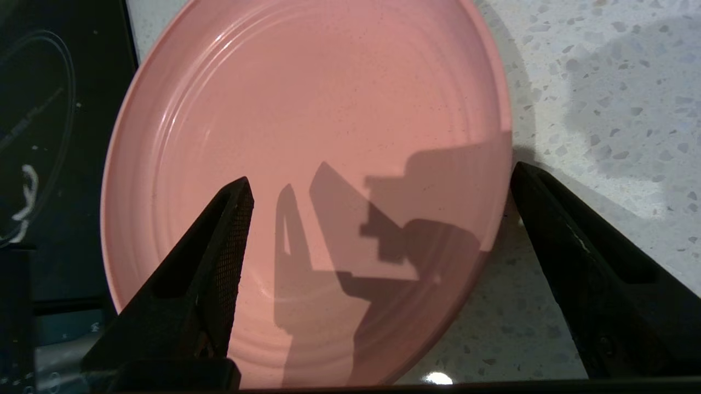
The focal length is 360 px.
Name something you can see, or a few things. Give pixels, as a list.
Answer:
- pink plate (307, 164)
- speckled countertop (603, 81)

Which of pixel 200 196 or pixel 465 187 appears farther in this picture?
pixel 200 196

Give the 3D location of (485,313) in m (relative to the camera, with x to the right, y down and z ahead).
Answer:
(0.047, 0.039, 0.125)

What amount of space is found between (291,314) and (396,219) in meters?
0.059

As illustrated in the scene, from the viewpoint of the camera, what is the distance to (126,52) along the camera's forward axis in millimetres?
266

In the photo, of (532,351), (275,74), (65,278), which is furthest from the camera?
(65,278)

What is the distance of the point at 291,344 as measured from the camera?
0.142 m

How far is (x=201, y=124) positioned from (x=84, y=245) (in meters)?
0.146

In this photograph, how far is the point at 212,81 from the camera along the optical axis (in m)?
0.185

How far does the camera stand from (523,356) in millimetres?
117

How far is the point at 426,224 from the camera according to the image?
127mm

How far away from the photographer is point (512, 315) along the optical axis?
0.120 meters

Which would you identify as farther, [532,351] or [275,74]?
[275,74]

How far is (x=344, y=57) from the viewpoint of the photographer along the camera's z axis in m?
0.152

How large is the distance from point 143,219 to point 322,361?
0.393 feet

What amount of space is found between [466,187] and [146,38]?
0.871ft

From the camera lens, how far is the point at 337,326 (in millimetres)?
134

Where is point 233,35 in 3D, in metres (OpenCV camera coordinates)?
(-0.061, -0.086, 0.182)
